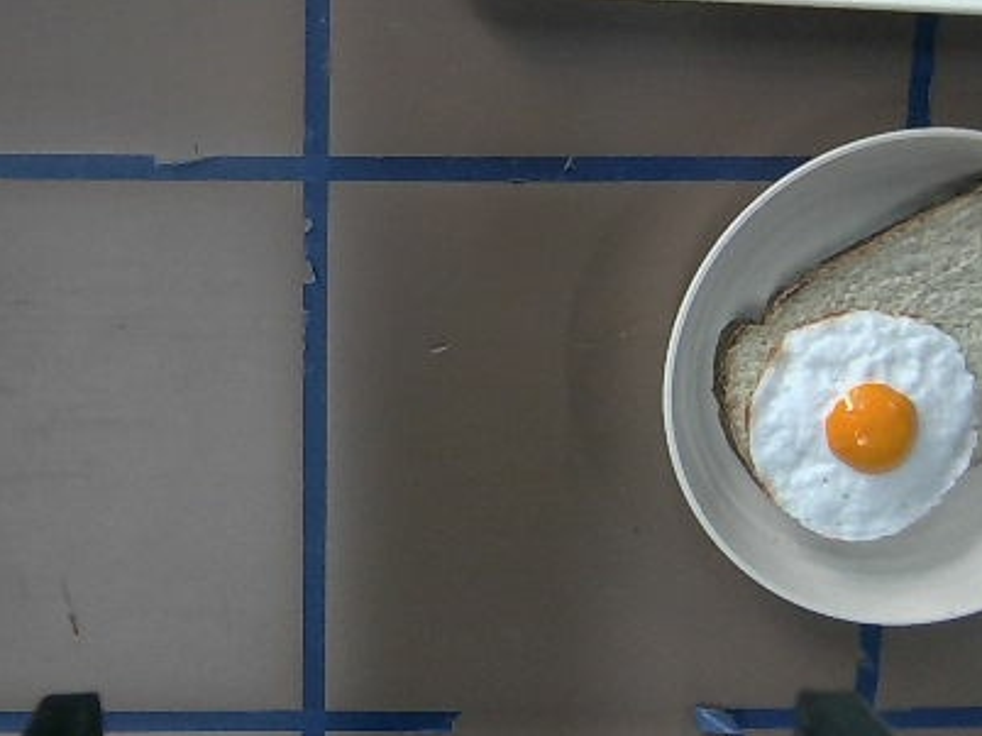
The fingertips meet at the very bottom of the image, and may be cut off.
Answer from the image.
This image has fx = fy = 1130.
Input: what depth is the bread at
Give it in meters. Roughly is fine. Just the number.
Output: 0.44
Input: Which way and how far, horizontally and vertically, to line the fingers up with the bread in meters? Roughly is fine. Just the number. Positive means right and down.
Output: (0.22, -0.04)
